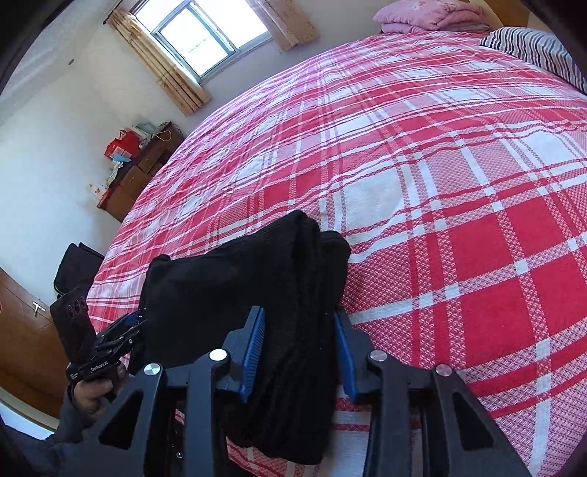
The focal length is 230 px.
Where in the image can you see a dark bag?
(77, 264)

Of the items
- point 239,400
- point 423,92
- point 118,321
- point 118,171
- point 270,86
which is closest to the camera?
point 239,400

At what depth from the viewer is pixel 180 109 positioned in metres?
1.866

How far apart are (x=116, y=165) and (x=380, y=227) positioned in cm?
261.1

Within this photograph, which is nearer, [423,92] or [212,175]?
[423,92]

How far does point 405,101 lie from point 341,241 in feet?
0.808

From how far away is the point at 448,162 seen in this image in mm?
121

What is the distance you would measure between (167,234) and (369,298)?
1.309 ft

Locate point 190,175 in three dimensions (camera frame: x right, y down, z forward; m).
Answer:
(-0.272, -0.199, 0.518)

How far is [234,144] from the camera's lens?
0.463m

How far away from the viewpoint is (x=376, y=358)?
0.071 m

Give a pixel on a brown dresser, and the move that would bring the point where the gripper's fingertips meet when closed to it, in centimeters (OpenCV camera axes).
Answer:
(139, 169), offset (-150.8, -84.4, 157.2)

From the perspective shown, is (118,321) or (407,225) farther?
(118,321)

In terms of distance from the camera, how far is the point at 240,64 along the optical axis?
5.252 feet

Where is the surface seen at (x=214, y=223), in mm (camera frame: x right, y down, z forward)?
(-105, -37, 279)

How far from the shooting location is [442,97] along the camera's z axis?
18.9cm

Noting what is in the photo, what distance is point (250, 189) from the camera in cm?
28.2

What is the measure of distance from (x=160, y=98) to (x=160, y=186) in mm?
2213

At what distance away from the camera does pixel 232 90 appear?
1834mm
